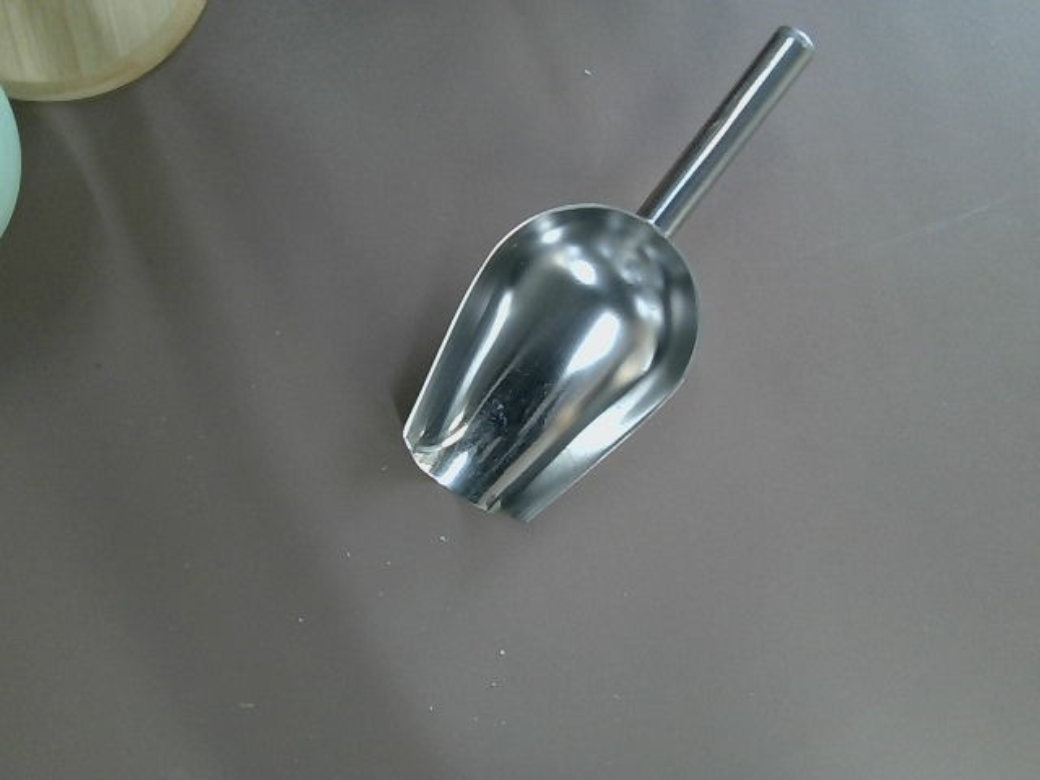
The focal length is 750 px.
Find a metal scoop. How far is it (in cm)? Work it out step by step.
Position in the image: (563, 381)
Edge pixels: (571, 205), (695, 340)
Span in the image = sqrt((695 - 571)^2 + (340 - 205)^2) = 183 px
True span ≈ 7.6 cm
Depth = focal length * true span / span in the image = 750 * 7.6 / 183 = 31.1 cm
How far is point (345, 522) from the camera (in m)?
0.346
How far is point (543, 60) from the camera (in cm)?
33.8
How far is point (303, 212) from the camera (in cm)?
33.2
